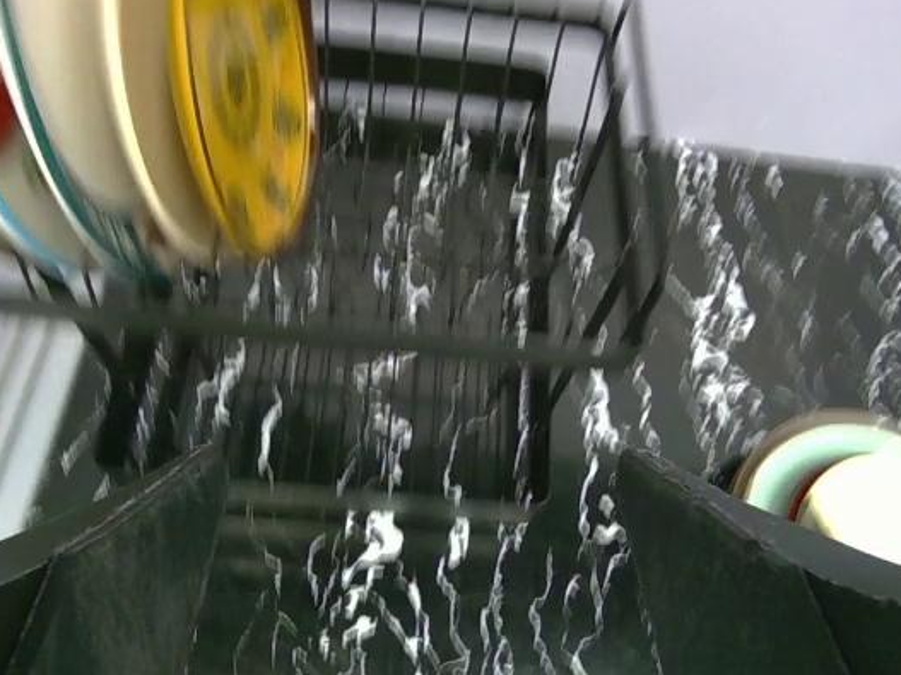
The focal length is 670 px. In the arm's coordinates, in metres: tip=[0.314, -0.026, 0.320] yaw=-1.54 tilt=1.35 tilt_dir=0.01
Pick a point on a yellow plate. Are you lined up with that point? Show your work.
Yellow plate: at (245, 81)
Where the gripper would land if lowered straight down: (377, 639)
Error right in the picture ~ -0.074 m
Error up in the picture ~ 0.188 m
Picture right, in the arm's axes = (cos(yaw), sin(yaw)) = (cos(-1.54), sin(-1.54)) = (0.031, -1.000)
Picture up, in the arm's axes = (-sin(yaw), cos(yaw)) = (1.000, 0.031)
Move = error right * picture right + error up * picture up = -0.074 * (0.031, -1.000) + 0.188 * (1.000, 0.031) = (0.186, 0.080) m
Target = tip + move = (0.314, -0.026) + (0.186, 0.080) = (0.500, 0.054) m
Distance to move = sqrt(0.186**2 + 0.080**2) = 0.202 m
Lined up (within 0.02 m)? 0.202 >= 0.02, so no
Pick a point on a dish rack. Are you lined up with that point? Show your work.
Dish rack: at (460, 294)
Where the gripper would land if lowered straight down: (377, 639)
Error right in the picture ~ 0.054 m
Error up in the picture ~ 0.269 m
Picture right, in the arm's axes = (cos(yaw), sin(yaw)) = (cos(-1.54), sin(-1.54)) = (0.031, -1.000)
Picture up, in the arm's axes = (-sin(yaw), cos(yaw)) = (1.000, 0.031)
Move = error right * picture right + error up * picture up = 0.054 * (0.031, -1.000) + 0.269 * (1.000, 0.031) = (0.271, -0.046) m
Target = tip + move = (0.314, -0.026) + (0.271, -0.046) = (0.585, -0.072) m
Distance to move = sqrt(0.271**2 + (-0.046)**2) = 0.275 m
Lined up (within 0.02 m)? 0.275 >= 0.02, so no
